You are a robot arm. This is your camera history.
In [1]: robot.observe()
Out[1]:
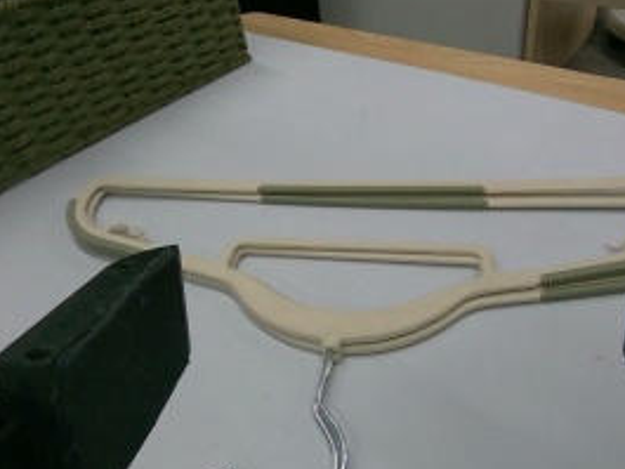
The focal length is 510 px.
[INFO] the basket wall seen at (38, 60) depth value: 39.8cm
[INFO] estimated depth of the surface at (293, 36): 61.4cm
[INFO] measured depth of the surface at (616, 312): 23.6cm
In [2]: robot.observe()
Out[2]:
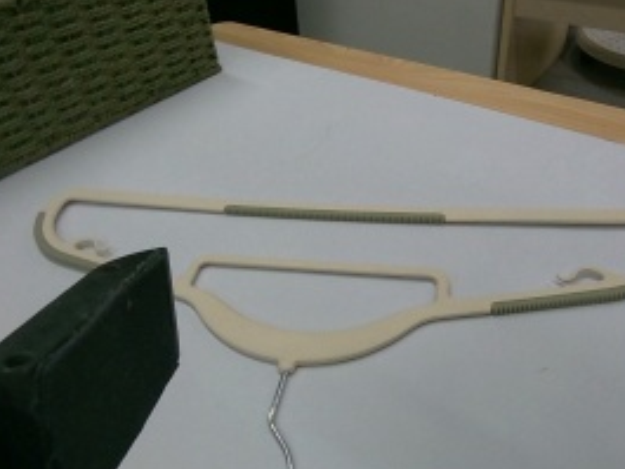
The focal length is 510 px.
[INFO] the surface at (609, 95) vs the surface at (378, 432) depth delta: 136.2cm
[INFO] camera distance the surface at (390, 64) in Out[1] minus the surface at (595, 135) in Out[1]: 14.0cm
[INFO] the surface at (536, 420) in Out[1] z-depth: 20.6cm
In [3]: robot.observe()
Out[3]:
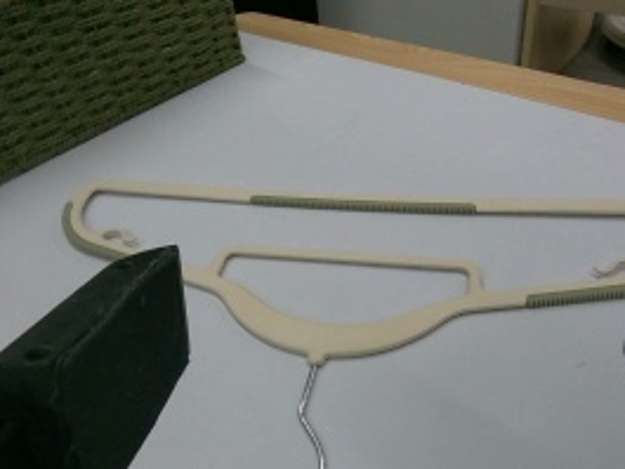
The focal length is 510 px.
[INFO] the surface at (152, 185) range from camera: 38.1cm
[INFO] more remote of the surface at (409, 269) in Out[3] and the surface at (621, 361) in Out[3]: the surface at (409, 269) in Out[3]
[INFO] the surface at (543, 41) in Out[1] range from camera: 144.4cm
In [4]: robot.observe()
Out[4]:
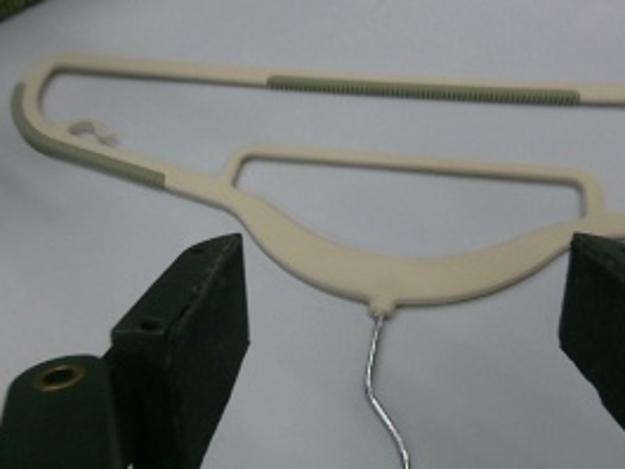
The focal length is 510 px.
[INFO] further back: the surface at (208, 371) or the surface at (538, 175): the surface at (538, 175)
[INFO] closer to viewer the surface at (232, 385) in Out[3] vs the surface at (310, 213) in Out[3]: the surface at (232, 385) in Out[3]
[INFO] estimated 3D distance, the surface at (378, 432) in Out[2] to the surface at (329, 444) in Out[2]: 2.2cm
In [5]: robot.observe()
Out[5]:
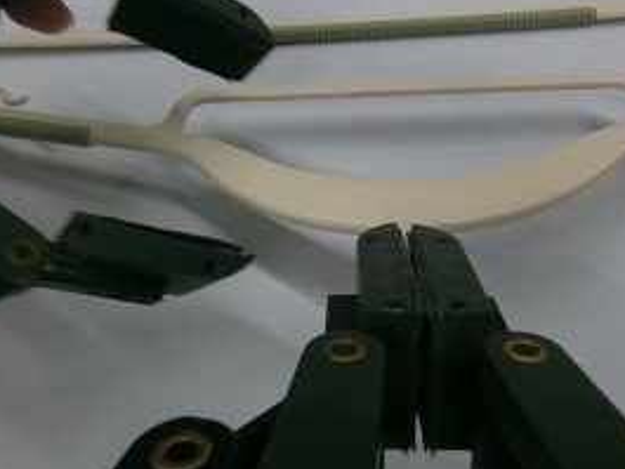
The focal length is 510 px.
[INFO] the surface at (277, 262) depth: 16.5cm
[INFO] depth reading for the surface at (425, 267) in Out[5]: 8.3cm
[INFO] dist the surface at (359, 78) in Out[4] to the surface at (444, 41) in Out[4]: 5.4cm
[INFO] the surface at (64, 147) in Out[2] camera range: 45.2cm
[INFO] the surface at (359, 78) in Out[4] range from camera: 25.4cm
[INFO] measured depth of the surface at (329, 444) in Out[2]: 22.3cm
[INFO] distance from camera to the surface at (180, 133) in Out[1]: 44.2cm
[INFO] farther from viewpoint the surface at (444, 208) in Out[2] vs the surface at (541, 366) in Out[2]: the surface at (444, 208) in Out[2]
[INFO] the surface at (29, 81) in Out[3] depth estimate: 40.4cm
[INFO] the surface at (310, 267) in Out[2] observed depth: 30.4cm
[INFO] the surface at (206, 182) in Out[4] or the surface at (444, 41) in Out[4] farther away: the surface at (444, 41) in Out[4]
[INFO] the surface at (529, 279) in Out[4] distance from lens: 17.5cm
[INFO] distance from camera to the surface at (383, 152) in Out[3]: 37.7cm
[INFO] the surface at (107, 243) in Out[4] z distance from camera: 21.3cm
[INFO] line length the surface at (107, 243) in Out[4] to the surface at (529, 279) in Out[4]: 16.3cm
